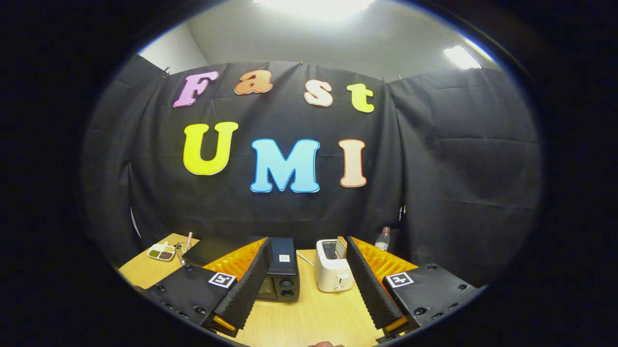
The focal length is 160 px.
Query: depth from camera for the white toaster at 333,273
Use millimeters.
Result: The white toaster at 333,273 sits about 358 mm away.
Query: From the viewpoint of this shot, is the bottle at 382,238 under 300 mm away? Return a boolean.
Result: false
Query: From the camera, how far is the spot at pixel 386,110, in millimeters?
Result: It's 896 mm away.
